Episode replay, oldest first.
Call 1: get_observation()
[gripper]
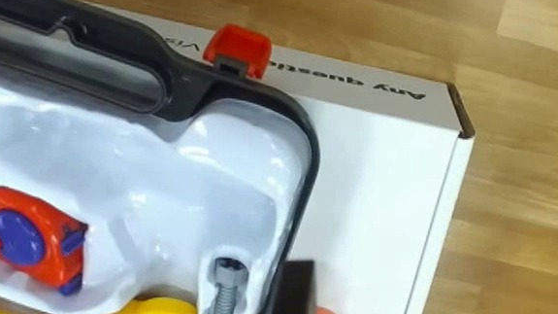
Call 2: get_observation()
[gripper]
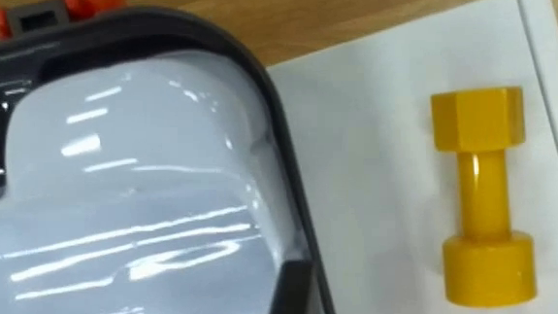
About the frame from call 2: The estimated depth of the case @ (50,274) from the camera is 22.5 cm.
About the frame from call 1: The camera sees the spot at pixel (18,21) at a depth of 37.7 cm.
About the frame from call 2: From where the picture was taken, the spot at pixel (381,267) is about 23.3 cm away.
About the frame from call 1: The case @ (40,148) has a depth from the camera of 40.8 cm.
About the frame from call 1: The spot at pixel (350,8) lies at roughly 49.9 cm from the camera.
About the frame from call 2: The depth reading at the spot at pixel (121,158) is 19.0 cm.
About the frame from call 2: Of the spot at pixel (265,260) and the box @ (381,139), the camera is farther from the box @ (381,139).
